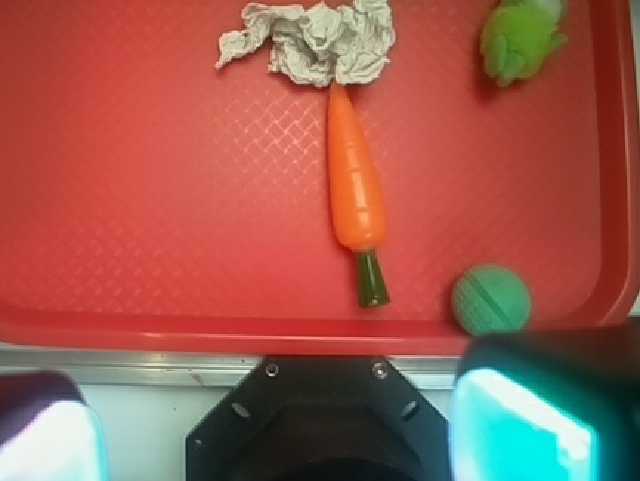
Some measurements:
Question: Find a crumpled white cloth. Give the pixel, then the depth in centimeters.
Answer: x=314, y=40, 26.2cm

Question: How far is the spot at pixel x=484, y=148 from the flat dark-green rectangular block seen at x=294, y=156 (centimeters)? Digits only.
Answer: not in this picture

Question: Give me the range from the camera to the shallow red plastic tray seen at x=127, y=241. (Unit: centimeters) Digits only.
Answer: 27.7

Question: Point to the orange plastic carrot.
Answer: x=355, y=184

